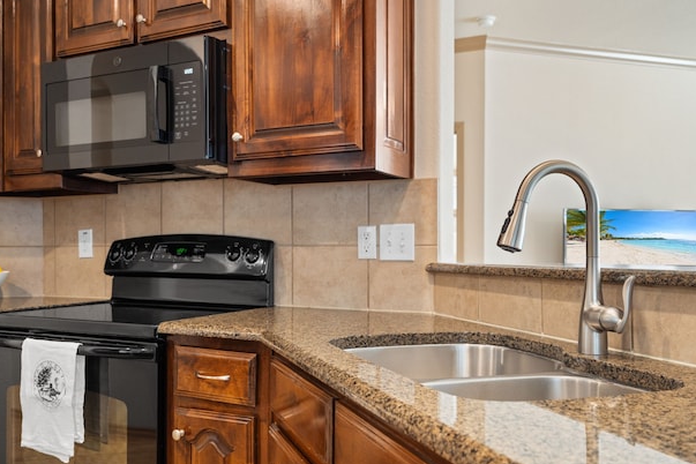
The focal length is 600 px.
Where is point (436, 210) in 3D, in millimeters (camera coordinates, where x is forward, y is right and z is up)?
(2007, 297, 71)

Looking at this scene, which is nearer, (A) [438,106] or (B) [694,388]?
(B) [694,388]

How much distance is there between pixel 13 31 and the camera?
92.7 inches

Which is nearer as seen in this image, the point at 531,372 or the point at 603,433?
the point at 603,433

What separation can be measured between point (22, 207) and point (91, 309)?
87 cm

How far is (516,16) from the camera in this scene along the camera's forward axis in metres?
4.03

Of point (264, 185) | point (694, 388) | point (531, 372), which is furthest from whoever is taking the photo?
point (264, 185)

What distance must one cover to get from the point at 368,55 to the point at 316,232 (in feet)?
2.33

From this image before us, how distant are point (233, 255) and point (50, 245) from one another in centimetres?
105

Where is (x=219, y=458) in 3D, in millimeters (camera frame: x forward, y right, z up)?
(1637, -351, -621)

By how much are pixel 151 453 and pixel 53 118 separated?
1266 millimetres

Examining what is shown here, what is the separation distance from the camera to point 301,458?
1.29 metres

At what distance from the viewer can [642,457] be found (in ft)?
1.92

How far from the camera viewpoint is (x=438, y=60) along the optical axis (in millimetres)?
2023

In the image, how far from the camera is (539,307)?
1.52 meters

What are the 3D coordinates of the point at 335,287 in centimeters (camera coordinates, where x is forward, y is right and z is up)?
(217, -5, -20)

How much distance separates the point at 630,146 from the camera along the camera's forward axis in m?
4.97

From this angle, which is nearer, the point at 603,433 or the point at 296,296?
the point at 603,433

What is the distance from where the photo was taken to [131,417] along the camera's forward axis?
1.74 m

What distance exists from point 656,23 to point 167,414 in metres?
4.17

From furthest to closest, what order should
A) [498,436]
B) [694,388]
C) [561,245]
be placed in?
1. [561,245]
2. [694,388]
3. [498,436]

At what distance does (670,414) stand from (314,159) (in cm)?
126

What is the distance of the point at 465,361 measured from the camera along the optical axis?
153 cm
